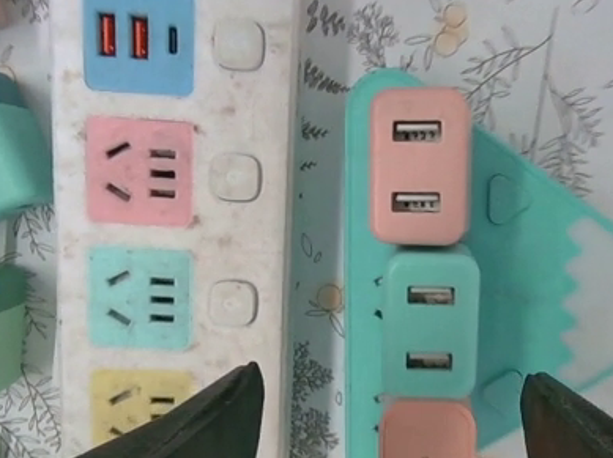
> So that the arms' paths don't cross, which object should the left-hand arm in the image handle, the teal power strip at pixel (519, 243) or the pink plug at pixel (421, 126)?
The pink plug
> Would pushing the pink plug away from the teal power strip send it rightward in this image?
No
> With y growing downward, would a filter keeping objects whose y is greater than the y of the pink plug keep the teal power strip?
Yes
